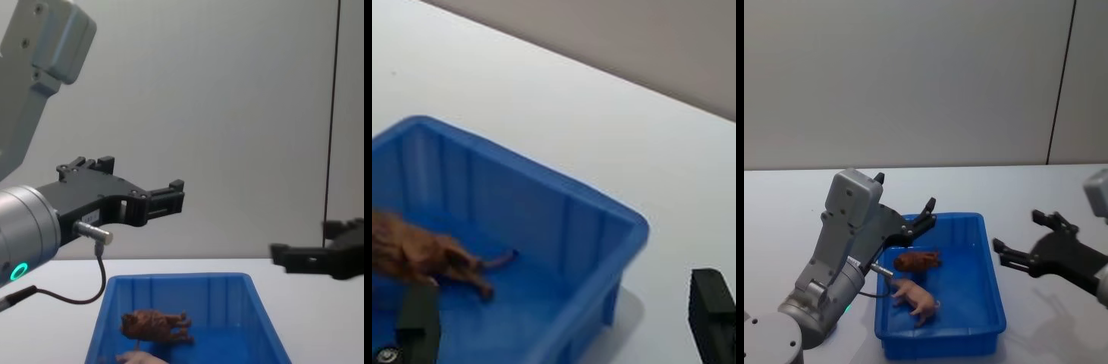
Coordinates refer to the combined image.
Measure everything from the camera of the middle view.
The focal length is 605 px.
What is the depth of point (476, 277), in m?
0.370
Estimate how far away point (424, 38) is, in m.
0.637
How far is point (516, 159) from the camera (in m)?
0.371
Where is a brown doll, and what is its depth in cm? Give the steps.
Pixel: (404, 248)
Opposite edges: (404, 281), (422, 228)
Apparent span = √((422 - 404)² + (281 - 228)²) = 56 px
Actual span ≈ 3.2 cm
Depth = focal length × actual span / apparent span = 605 × 3.2 / 56 = 34.6 cm
